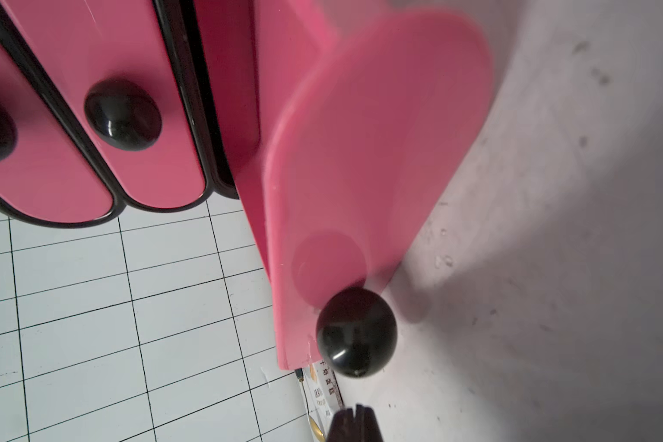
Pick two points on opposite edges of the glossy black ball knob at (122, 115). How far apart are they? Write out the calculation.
True size ≈ 3.0 cm
Edges: (100, 137), (146, 92)
Size in the image = √((146 − 100)² + (137 − 92)²) = 64 px
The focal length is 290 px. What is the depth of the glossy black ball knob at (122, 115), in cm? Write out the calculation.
Distance = focal length × true size ÷ size in the image = 290 × 3.0 ÷ 64 = 13.6 cm
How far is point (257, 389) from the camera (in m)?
0.583
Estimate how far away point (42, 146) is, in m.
0.157
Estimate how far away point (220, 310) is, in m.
0.601
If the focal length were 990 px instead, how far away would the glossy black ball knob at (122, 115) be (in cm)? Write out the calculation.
Distance = focal length × true size ÷ size in the image = 990 × 3.0 ÷ 64 = 46.4 cm
